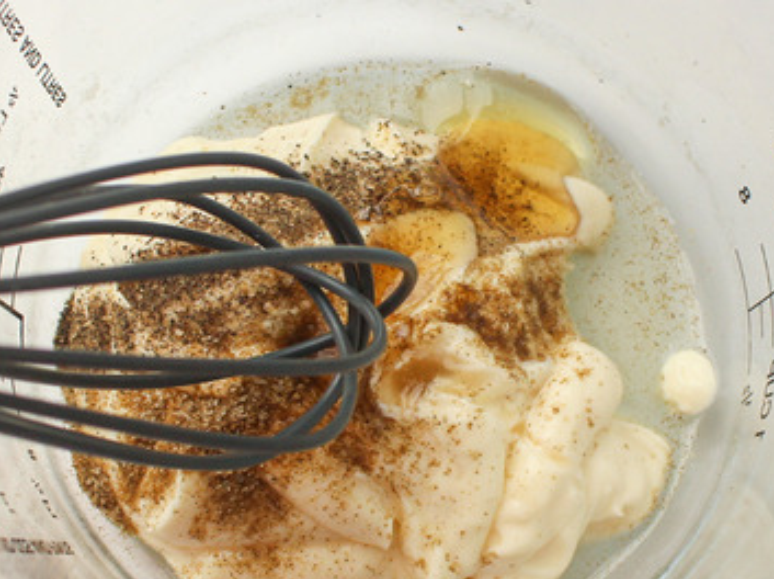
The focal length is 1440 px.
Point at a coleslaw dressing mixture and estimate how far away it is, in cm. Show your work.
Pixel: (444, 384)
Endpoints: (145, 542), (658, 209)
Size in pixels = √((658 − 145)² + (542 − 209)²) = 612 px
True size ≈ 11.0 cm
Depth = focal length × true size / size in pixels = 1440 × 11.0 / 612 = 25.9 cm
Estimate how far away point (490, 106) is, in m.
0.299
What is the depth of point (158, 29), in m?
0.284
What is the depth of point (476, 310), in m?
0.257
